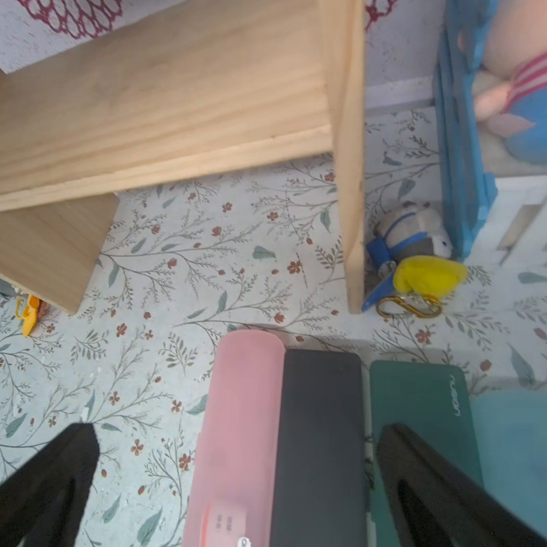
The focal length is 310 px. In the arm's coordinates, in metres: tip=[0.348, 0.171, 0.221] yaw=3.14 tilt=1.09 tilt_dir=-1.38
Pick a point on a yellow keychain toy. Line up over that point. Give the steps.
Yellow keychain toy: at (425, 277)
Going straight down, the gripper lands at: (316, 470)
Gap right in the picture ≈ 0.112 m
Gap up in the picture ≈ 0.132 m
Picture right, in the arm's axes = (cos(yaw), sin(yaw)) = (cos(3.14), sin(3.14)) = (-1.000, 0.002)
Picture up, in the arm's axes = (-sin(yaw), cos(yaw)) = (-0.002, -1.000)
Move = gap right · picture right + gap up · picture up = 0.112 · (-1.000, 0.002) + 0.132 · (-0.002, -1.000) = (-0.112, -0.132) m
Goal = tip + move = (0.348, 0.171) + (-0.112, -0.132) = (0.236, 0.039) m
Distance to move = √((-0.112)² + (-0.132)²) = 0.173 m
Lined up before moving (within 0.02 m)? 0.173 ≥ 0.02, so no
